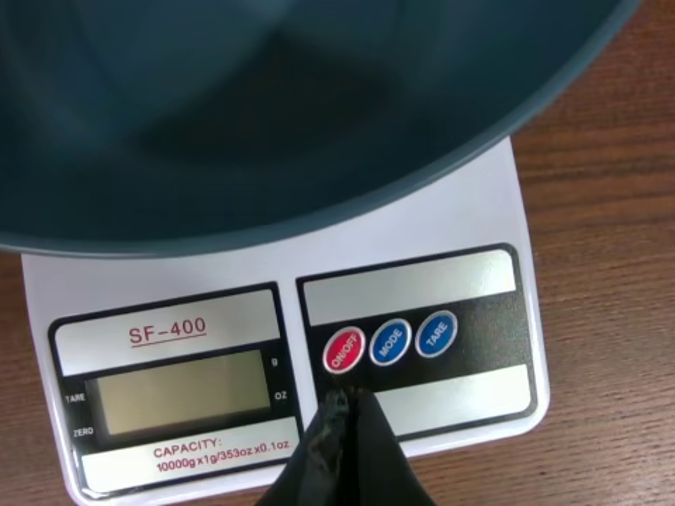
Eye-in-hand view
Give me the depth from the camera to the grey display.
139 millimetres.
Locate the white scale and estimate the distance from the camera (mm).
column 499, row 211, 140 millimetres
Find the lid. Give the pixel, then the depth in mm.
I can't see the lid here.
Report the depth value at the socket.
This image doesn't seem to have a socket in it.
